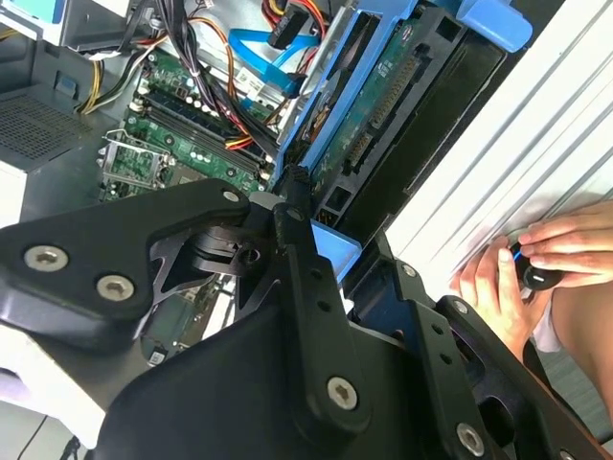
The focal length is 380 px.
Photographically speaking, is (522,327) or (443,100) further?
(522,327)

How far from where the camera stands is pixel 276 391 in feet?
0.215

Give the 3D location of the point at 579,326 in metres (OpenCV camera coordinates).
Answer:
(0.421, 0.150, 0.574)

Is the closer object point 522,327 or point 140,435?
point 140,435

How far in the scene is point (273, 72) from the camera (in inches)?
8.87

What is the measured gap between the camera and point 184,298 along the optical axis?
0.478 meters

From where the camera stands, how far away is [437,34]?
10.2 cm

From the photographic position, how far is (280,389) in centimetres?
6.6

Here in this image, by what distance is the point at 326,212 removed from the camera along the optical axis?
13.2cm

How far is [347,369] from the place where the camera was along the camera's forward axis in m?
0.067

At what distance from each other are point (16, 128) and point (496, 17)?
0.378m

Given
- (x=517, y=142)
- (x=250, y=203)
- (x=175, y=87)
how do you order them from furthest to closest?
(x=517, y=142)
(x=175, y=87)
(x=250, y=203)

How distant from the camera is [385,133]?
0.383 feet

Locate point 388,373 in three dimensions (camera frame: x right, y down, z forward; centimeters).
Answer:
(1.8, 3.1, 8.1)

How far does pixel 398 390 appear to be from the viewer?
0.078m

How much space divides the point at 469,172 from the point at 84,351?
0.443 metres

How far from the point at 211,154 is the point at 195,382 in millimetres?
388

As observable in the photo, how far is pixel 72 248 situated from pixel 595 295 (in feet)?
2.193

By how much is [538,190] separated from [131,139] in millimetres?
465

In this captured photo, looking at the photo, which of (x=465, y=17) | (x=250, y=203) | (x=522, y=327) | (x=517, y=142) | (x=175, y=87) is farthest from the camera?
(x=522, y=327)

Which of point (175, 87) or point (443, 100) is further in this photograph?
point (175, 87)

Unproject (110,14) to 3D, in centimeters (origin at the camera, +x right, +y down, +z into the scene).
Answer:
(-14.3, -15.8, 27.8)

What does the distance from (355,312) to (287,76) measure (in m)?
0.150
